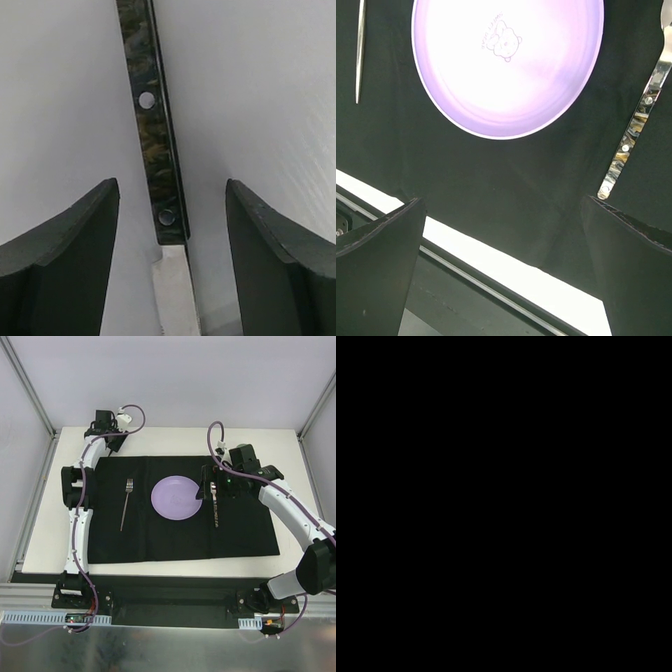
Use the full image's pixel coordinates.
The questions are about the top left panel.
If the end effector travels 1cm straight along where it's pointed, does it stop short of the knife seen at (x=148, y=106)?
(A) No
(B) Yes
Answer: B
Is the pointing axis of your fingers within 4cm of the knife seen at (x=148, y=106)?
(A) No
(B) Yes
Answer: B
